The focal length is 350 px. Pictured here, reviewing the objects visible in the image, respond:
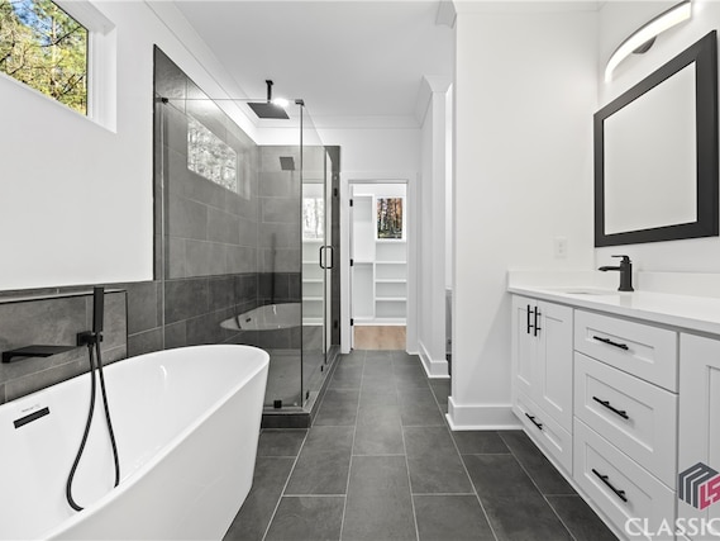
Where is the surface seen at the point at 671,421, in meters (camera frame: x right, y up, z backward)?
(0.89, -0.43, -0.96)

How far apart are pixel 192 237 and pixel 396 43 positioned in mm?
2071

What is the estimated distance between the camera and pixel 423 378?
3168 mm

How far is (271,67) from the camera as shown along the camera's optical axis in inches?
120

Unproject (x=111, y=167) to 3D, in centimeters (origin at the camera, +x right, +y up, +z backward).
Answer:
(-122, 51, -180)

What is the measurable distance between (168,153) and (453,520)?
2.46 m

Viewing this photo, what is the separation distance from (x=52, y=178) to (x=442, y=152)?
109 inches

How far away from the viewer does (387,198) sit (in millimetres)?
5944

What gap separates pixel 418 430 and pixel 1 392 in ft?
6.29

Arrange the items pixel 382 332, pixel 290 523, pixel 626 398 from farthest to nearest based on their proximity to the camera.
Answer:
pixel 382 332, pixel 290 523, pixel 626 398

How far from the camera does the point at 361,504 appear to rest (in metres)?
1.51

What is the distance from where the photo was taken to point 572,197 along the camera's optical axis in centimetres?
217

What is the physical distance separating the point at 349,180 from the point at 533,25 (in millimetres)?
2253

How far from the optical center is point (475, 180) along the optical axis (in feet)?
7.20

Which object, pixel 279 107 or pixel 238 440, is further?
pixel 279 107

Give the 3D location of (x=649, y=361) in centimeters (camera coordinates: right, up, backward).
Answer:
(90, -28, -104)

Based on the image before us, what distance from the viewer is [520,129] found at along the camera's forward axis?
85.6 inches

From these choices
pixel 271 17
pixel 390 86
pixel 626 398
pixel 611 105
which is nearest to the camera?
pixel 626 398

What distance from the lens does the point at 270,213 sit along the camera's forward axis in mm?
2644

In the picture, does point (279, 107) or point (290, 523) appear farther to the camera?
point (279, 107)

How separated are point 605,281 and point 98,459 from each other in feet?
8.67

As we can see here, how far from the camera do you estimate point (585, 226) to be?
2166 mm

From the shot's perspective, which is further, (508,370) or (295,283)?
(295,283)
